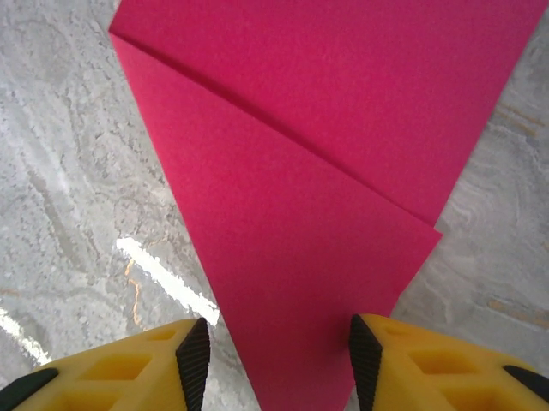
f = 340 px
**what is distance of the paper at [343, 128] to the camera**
Estimated at 103 mm.

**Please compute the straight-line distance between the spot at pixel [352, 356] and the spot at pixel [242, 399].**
Estimated: 44 mm.

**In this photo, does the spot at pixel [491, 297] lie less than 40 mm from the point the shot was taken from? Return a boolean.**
False

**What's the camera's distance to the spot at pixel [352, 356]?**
It's 93 mm away.

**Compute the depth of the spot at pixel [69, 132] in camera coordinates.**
Roughly 130 mm from the viewpoint.

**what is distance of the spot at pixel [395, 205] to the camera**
100 mm.

